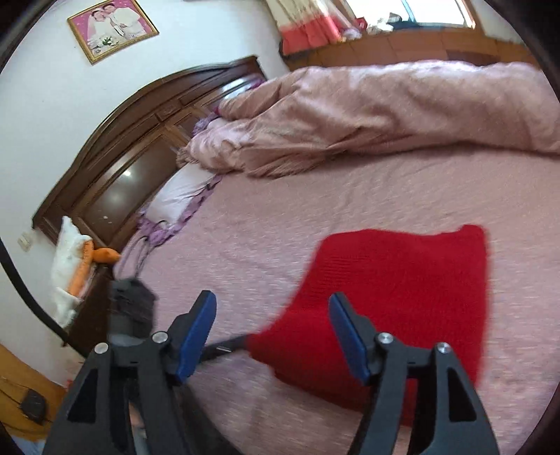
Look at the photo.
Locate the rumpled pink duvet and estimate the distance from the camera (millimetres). (385,116), 352 mm
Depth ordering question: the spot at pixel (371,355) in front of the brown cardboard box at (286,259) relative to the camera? No brown cardboard box in this image.
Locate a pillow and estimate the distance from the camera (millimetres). (182,195), 812 mm
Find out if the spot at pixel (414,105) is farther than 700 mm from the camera Nope.
